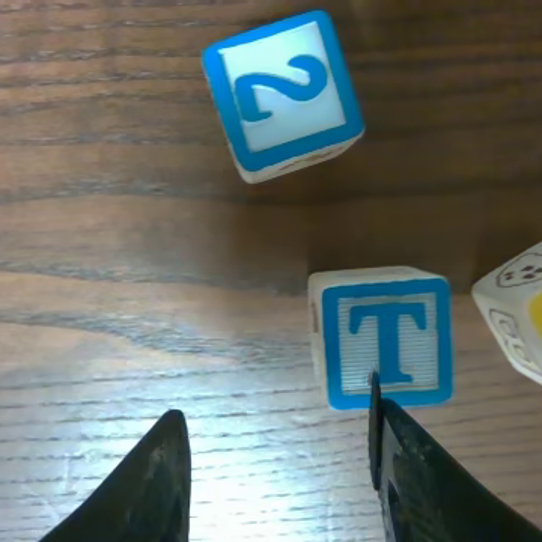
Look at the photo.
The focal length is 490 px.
For a robot that picked up the cube near 279,80, which way would it carry it to reach the blue-lettered block near 383,306, left or right in the frame?
[A] right [B] left
-> A
The direction from the blue-lettered block near 383,306 to the cube near 279,80 in the image: down or up?
[A] up [B] down
-> A
If the gripper moves 56mm straight forward, do its fingertips overshoot the position level with the cube near 279,80?
[A] Yes [B] No
-> A
